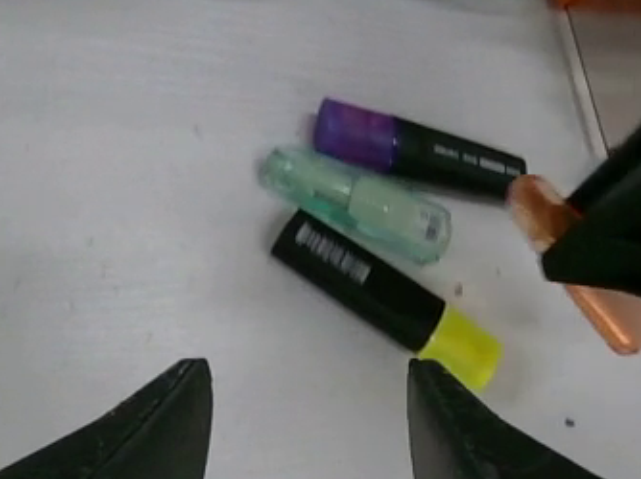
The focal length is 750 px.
**Question:** Which of the yellow cap at (463,347) or the purple cap at (356,136) has the larger y coordinate if y increases downward in the image? Format: JSON
**Answer:** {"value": "the yellow cap"}

**Question:** To slide the purple cap at (356,136) horizontally in the image until it touches the yellow cap at (463,347), which way does the purple cap at (356,136) move, right or left? Format: JSON
**Answer:** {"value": "right"}

**Question:** From the camera's view, which side of the yellow cap at (463,347) should I push, left or right, to slide it away from the purple cap at (356,136)? Format: JSON
**Answer:** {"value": "left"}

**Question:** If pixel rows were numbered from the bottom of the photo upward, which of the purple cap at (356,136) or the yellow cap at (463,347) would sit on a higher-numbered row? Format: JSON
**Answer:** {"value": "the purple cap"}

